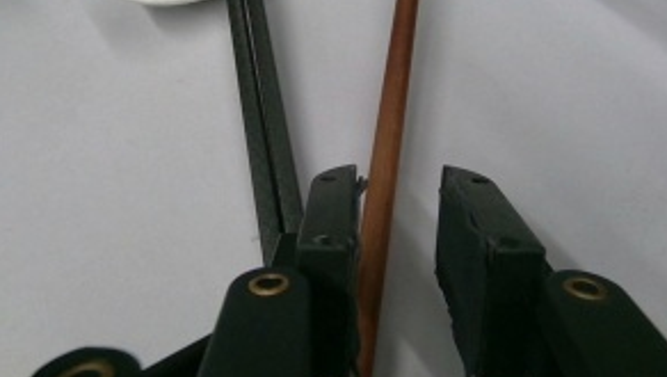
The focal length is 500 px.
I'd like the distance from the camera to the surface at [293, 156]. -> 14.2 cm
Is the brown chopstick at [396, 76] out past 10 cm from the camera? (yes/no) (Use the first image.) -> Yes
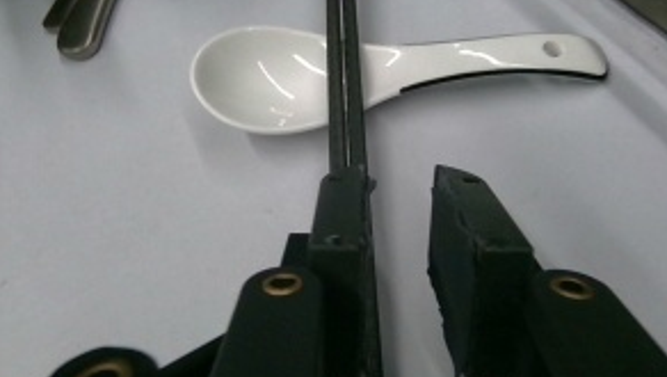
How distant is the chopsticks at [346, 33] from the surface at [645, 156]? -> 10.1 cm
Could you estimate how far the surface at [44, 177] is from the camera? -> 18.1 cm
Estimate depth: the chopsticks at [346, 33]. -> 16.6 cm
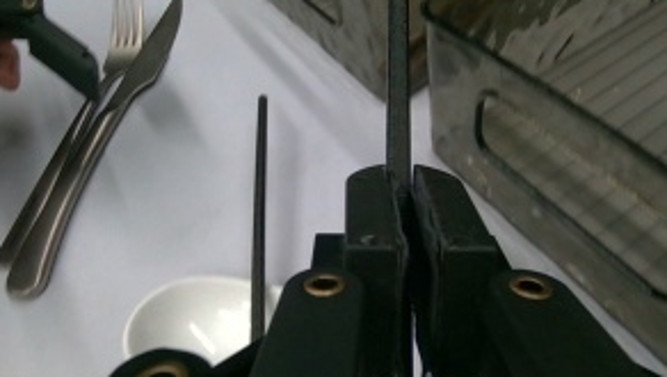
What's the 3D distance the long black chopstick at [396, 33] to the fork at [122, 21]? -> 25.5 cm
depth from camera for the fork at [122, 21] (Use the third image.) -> 32.3 cm
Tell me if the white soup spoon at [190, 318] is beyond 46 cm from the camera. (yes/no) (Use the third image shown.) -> No
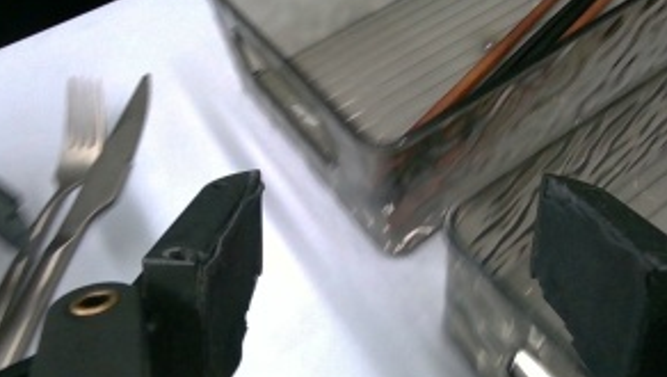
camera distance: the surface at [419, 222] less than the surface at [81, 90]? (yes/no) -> Yes
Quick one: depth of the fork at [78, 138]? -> 27.7 cm
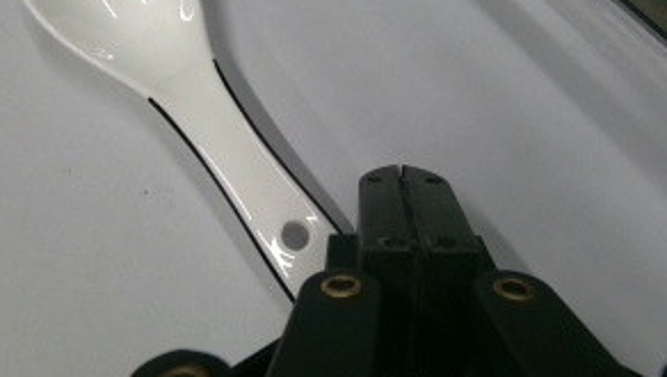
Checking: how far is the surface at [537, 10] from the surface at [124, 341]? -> 13.2 cm
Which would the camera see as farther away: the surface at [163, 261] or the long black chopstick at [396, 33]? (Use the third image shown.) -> The surface at [163, 261]
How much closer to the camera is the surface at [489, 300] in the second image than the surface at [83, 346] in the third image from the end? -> 13.4 cm
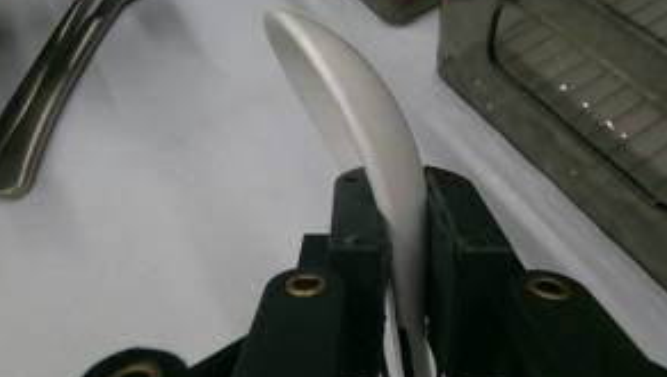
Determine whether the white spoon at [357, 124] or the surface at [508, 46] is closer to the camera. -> The white spoon at [357, 124]
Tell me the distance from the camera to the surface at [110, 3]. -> 27.2 cm
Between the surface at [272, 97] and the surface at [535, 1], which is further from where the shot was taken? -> The surface at [272, 97]
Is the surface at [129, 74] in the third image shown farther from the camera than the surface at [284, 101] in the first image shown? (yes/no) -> Yes
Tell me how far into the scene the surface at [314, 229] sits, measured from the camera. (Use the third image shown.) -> 21.7 cm
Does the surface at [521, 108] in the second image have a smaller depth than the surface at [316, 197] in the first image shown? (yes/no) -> No
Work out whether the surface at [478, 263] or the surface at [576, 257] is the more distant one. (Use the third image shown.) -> The surface at [576, 257]
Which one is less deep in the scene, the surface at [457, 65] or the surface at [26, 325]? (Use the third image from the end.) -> The surface at [26, 325]
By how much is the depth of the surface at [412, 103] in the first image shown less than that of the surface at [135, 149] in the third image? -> 12.8 cm
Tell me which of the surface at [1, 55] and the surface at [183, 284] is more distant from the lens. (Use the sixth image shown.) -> The surface at [1, 55]
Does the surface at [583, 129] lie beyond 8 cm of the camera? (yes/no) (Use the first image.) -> Yes
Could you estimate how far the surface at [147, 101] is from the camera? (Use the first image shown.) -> 15.9 cm
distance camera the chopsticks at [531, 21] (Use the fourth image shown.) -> 28.3 cm
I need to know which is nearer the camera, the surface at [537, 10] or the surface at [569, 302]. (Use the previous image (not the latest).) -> The surface at [569, 302]
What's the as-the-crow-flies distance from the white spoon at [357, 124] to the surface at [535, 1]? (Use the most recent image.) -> 9.1 cm
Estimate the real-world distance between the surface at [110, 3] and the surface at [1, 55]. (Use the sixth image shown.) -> 6.3 cm
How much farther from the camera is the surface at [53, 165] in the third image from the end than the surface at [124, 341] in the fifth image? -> 16.6 cm
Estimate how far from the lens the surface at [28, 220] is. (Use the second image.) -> 17.3 cm
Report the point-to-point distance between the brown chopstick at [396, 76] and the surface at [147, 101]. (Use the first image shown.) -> 7.9 cm
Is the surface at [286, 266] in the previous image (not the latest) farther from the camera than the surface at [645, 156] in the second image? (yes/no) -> No
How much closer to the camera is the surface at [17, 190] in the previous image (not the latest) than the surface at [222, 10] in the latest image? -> 13.9 cm
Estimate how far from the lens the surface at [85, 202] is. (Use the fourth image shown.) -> 25.6 cm
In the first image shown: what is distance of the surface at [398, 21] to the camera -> 15.0 cm
